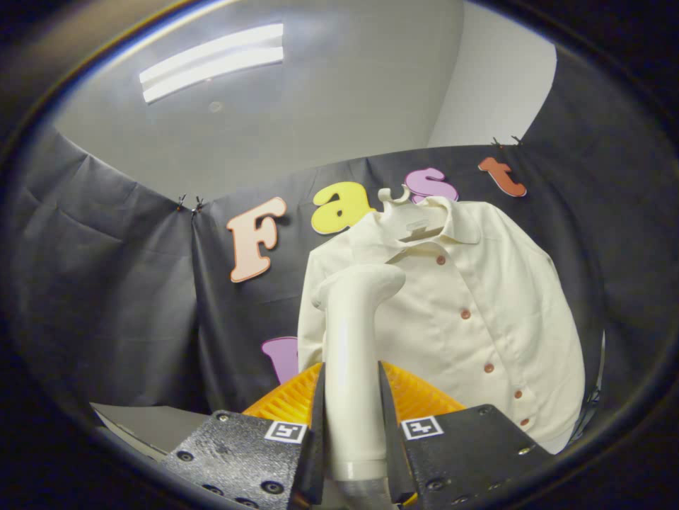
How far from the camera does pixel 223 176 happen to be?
5.933ft

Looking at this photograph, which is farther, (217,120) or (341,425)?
(217,120)

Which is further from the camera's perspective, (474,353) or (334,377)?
(474,353)

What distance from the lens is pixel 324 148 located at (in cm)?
190.8

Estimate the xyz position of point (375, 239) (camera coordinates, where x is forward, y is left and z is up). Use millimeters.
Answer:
(355, -56, 27)

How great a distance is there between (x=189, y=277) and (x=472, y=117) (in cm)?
214.6

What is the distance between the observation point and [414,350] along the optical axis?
263 millimetres

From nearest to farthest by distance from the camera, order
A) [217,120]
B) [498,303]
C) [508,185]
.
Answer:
[498,303]
[508,185]
[217,120]

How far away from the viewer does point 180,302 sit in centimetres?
64.3

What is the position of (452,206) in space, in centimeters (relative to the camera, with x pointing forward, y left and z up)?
(37.6, -20.2, 10.3)

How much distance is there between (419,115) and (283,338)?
231.3 centimetres

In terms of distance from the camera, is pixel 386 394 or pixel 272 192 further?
pixel 272 192

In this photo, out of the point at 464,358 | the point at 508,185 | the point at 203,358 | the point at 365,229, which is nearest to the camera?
the point at 464,358

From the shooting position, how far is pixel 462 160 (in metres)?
0.893

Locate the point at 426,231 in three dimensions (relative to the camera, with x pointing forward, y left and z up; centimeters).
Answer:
(37.0, -14.6, 4.7)

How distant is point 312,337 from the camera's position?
29.8 cm

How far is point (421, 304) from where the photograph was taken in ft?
0.974

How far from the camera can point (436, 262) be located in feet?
1.068

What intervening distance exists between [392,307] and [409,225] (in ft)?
0.555

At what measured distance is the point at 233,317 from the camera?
0.691 metres

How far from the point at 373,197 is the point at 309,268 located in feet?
1.826

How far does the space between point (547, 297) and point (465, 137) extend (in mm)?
1861

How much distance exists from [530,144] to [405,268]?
1.348 metres
